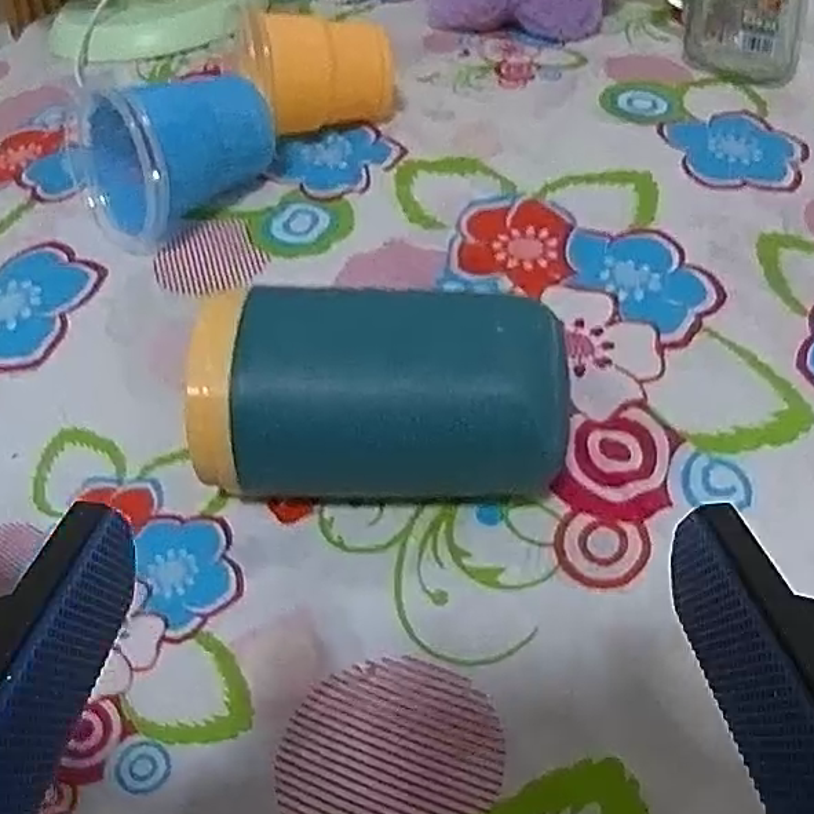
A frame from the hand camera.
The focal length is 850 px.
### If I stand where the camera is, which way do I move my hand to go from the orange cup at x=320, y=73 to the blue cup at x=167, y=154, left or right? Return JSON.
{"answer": "left"}

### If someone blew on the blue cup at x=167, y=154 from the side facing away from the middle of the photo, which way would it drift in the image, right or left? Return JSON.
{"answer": "right"}

